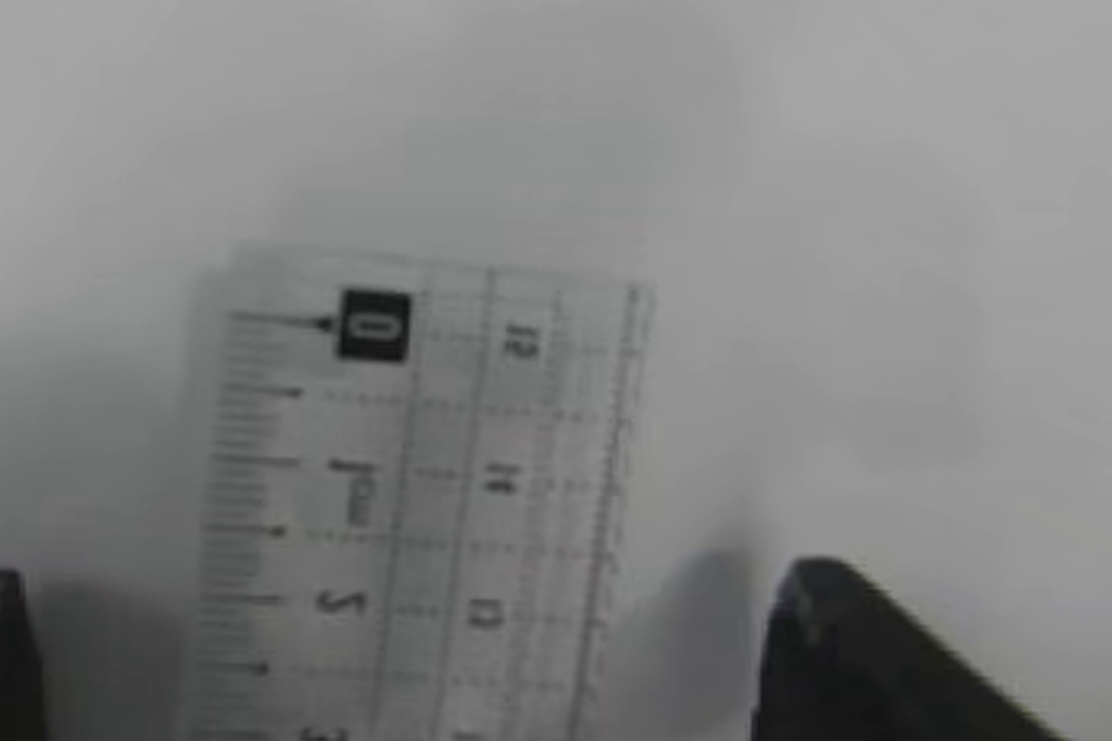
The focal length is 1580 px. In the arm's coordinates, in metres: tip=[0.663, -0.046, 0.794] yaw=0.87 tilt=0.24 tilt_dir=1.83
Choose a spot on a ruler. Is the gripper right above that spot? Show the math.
Ruler: pixel (420, 636)
Spot straight below the gripper: (389, 602)
Offset right in the image ≈ 0.002 m
Offset up in the image ≈ -0.004 m
Image right, in the arm's axes = (cos(yaw), sin(yaw)) = (cos(0.87), sin(0.87)) = (0.645, 0.764)
Image up, in the arm's axes = (-sin(yaw), cos(yaw)) = (-0.764, 0.645)
Move = offset right * image right + offset up * image up = 0.002 * (0.645, 0.764) + (-0.004) * (-0.764, 0.645) = (0.004, -0.001) m
Target = tip + move = (0.663, -0.046) + (0.004, -0.001) = (0.667, -0.047) m
Length of the move = sqrt(0.004^2 + (-0.001)^2) = 0.004 m
Lined up (within 0.02 m)? 0.004 < 0.02, so yes
